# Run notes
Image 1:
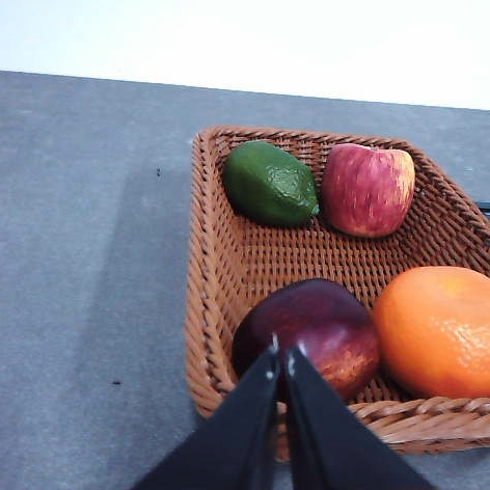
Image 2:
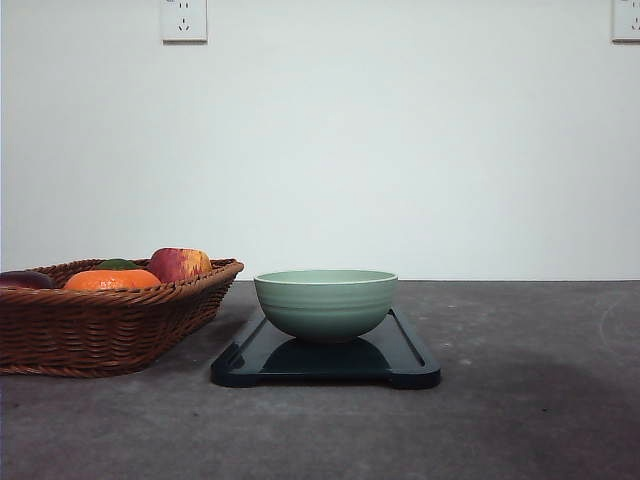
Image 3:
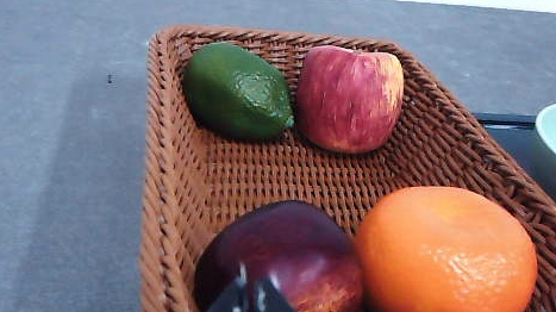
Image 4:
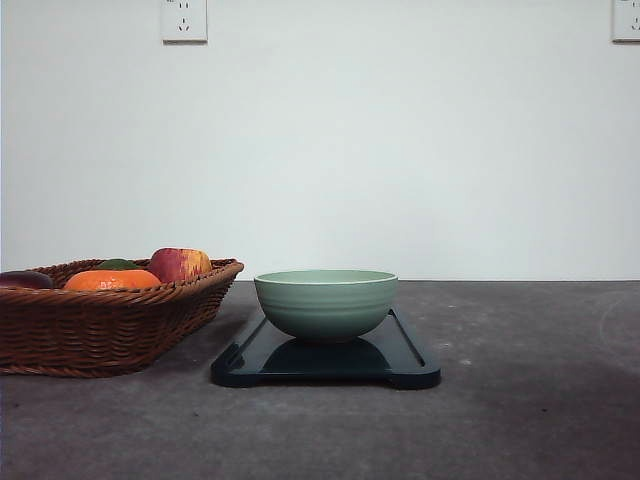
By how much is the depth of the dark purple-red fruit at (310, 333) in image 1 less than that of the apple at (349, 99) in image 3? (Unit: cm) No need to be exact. 13 cm.
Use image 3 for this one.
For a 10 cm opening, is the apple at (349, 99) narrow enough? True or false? True.
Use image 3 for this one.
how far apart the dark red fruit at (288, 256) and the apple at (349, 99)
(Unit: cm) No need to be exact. 16 cm.
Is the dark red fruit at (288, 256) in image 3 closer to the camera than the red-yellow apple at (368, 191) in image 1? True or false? True.
